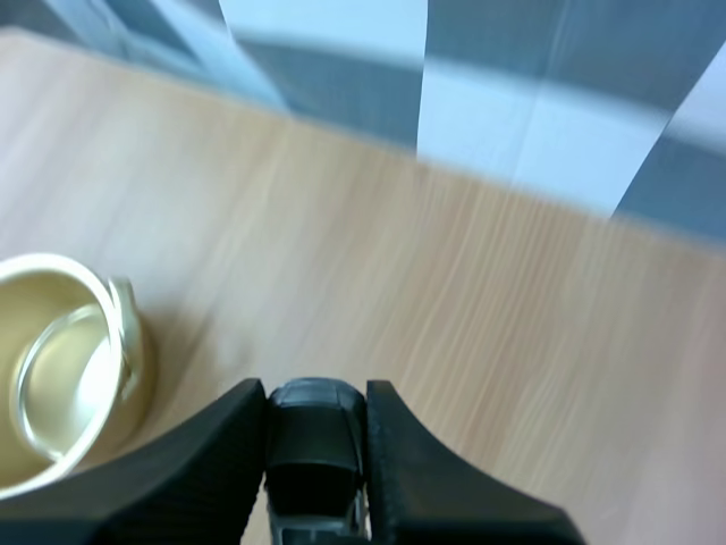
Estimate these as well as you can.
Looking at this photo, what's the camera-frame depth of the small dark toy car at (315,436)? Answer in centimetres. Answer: about 10.0 centimetres
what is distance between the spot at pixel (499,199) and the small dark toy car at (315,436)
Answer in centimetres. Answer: about 28.5 centimetres
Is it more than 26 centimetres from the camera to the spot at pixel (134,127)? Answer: yes
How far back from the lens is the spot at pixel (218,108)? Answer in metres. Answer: about 0.423 metres
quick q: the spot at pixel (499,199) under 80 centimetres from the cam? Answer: yes
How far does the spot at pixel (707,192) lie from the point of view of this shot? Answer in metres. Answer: about 0.269 metres
